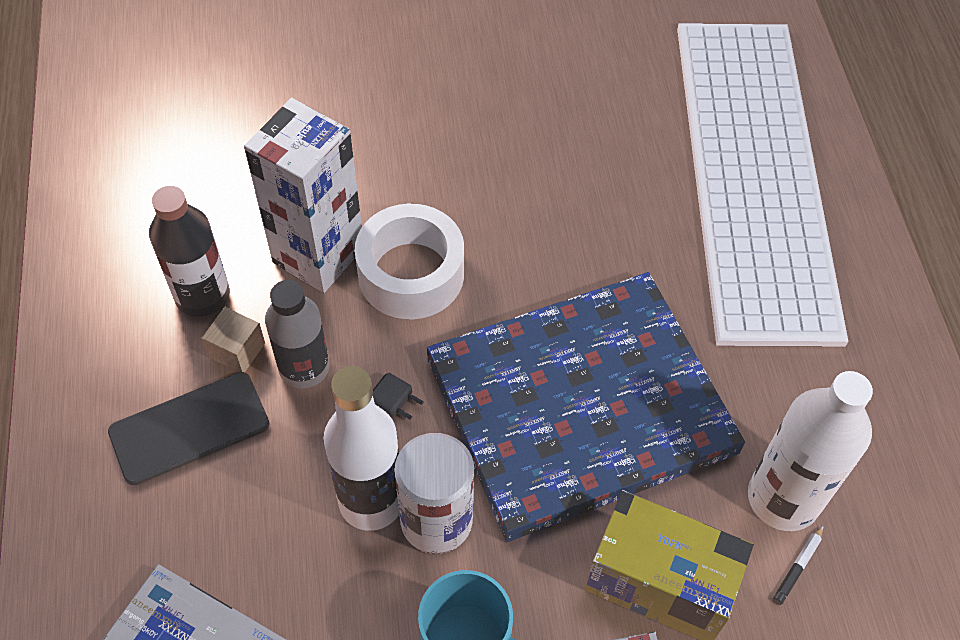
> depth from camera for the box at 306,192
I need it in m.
1.04
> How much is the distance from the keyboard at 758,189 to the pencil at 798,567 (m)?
0.42
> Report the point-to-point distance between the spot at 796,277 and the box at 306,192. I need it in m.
0.51
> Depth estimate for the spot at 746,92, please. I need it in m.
1.32
